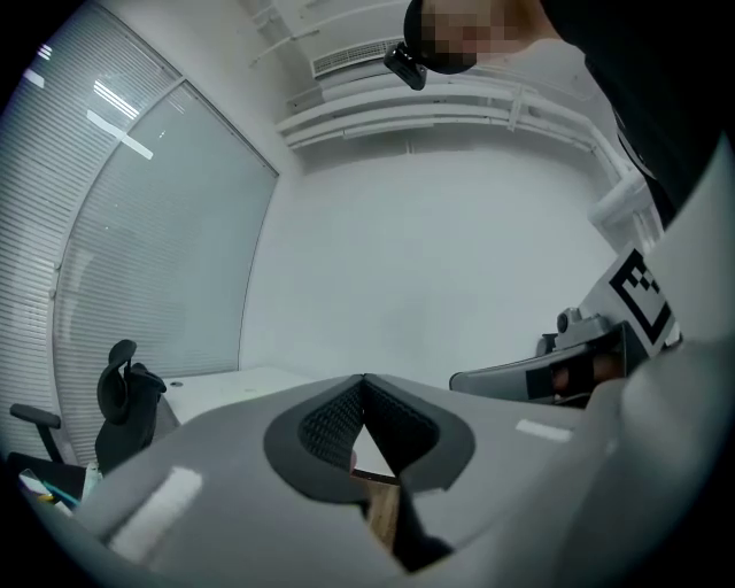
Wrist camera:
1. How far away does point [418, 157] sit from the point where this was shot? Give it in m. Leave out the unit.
1.250
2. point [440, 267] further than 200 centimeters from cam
no
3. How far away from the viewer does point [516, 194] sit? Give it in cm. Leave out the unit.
99.5
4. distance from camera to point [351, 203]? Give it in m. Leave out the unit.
1.316
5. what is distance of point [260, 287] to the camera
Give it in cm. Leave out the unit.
118.6
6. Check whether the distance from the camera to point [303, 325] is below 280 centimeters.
yes
